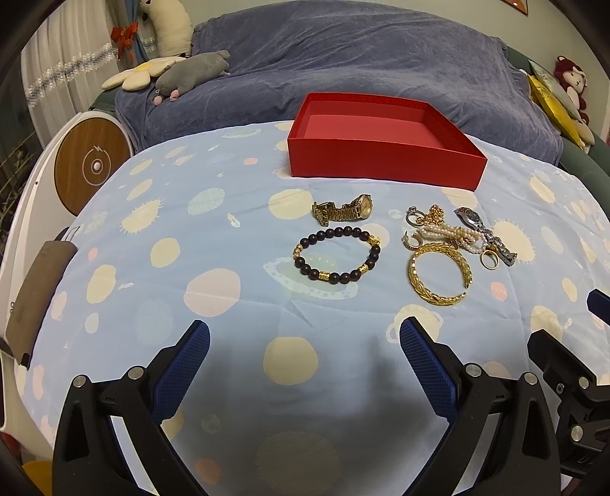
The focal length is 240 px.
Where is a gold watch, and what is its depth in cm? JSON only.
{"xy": [357, 210], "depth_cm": 20.9}
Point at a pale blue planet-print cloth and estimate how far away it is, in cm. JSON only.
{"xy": [305, 398], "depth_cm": 12.4}
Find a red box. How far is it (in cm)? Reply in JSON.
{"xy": [339, 140], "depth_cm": 22.4}
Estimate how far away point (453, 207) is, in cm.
22.4
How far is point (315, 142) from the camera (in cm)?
23.1
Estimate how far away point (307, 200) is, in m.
0.238
